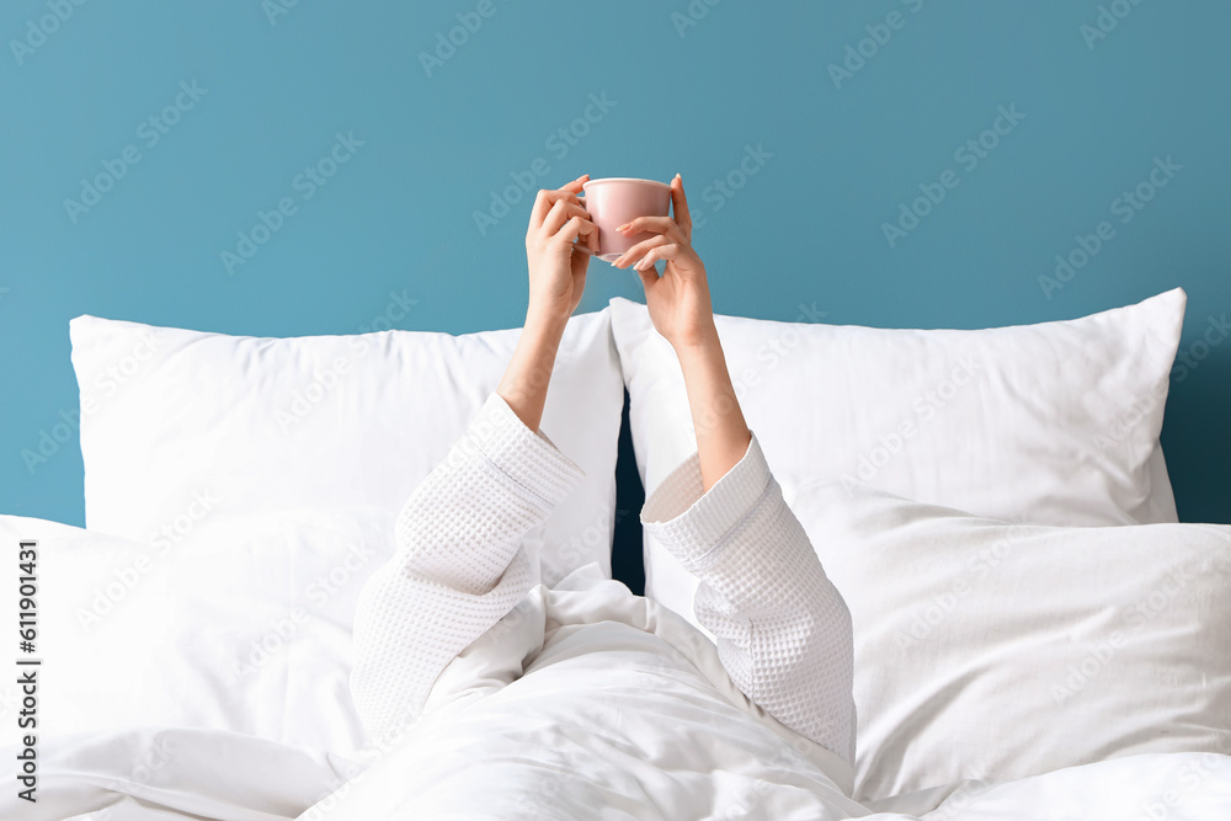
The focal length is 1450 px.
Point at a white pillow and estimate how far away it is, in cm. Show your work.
Location: (930, 411)
Edge pixels: (629, 411), (1161, 416)
Span in the image = √((1161 − 629)² + (416 − 411)²) = 532 px
Actual span ≈ 68.6 cm
Depth = focal length × actual span / span in the image = 1450 × 68.6 / 532 = 187.0 cm
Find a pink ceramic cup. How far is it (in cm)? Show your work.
Location: (623, 209)
Edge pixels: (598, 229), (665, 182)
Span in the image = √((665 − 598)² + (229 − 182)²) = 82 px
Actual span ≈ 8.5 cm
Depth = focal length × actual span / span in the image = 1450 × 8.5 / 82 = 150.3 cm
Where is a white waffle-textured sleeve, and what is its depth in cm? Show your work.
Location: (453, 561)
Edge pixels: (364, 724), (527, 428)
Span in the image = √((527 − 364)² + (724 − 428)²) = 338 px
Actual span ≈ 34.0 cm
Depth = focal length × actual span / span in the image = 1450 × 34.0 / 338 = 145.9 cm
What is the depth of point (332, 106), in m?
2.123
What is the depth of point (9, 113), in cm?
209.7
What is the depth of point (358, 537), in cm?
173.3
